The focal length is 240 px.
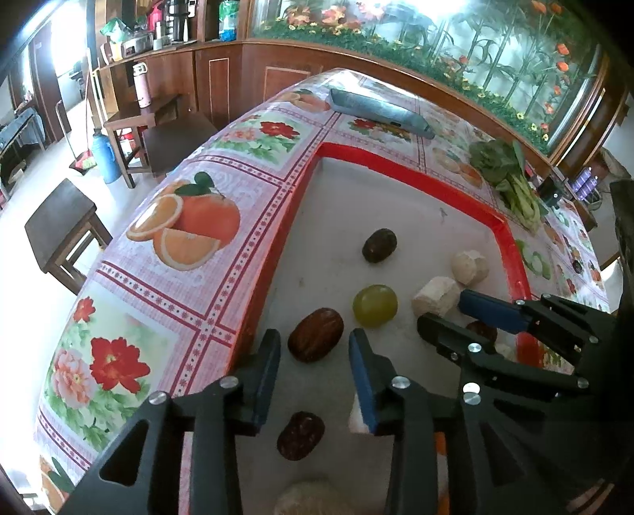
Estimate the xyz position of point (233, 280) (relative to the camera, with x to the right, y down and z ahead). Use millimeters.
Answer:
(-47, 4, 138)

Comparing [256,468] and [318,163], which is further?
[318,163]

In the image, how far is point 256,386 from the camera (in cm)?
7.7

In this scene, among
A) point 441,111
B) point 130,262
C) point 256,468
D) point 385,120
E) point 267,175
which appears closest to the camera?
point 256,468

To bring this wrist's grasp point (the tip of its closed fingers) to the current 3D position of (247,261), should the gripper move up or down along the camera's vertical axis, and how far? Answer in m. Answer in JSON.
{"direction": "up", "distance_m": 0.042}

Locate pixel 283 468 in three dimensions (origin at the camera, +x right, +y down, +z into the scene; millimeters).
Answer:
(-15, 98, 92)

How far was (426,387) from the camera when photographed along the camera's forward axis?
0.412 feet

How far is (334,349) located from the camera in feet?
0.424

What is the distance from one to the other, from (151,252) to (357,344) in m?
0.133

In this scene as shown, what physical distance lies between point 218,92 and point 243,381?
4.561ft

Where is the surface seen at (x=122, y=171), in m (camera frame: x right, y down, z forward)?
(-1.088, -0.578, 0.976)

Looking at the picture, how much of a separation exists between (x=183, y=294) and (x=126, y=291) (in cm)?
4.0

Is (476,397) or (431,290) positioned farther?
(431,290)

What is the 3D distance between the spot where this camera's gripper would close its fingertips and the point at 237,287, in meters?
0.052

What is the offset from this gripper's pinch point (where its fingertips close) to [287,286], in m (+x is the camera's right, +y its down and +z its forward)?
(-0.016, -0.027, 0.012)

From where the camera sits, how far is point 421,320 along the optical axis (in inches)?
5.38

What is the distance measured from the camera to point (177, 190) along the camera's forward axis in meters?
0.156

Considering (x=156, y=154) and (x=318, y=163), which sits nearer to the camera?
(x=318, y=163)

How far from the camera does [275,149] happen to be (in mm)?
202

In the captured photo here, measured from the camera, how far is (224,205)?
0.521 ft

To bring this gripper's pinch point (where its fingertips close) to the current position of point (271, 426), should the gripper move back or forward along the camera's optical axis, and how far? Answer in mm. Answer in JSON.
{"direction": "back", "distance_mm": 27}

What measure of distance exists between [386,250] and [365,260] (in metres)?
0.016

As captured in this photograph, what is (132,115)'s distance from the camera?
0.735 m

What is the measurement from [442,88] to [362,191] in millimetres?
1100

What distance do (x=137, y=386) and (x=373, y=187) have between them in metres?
0.226

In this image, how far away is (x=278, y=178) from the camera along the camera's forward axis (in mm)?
186

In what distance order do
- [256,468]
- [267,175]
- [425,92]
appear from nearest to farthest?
[256,468], [267,175], [425,92]
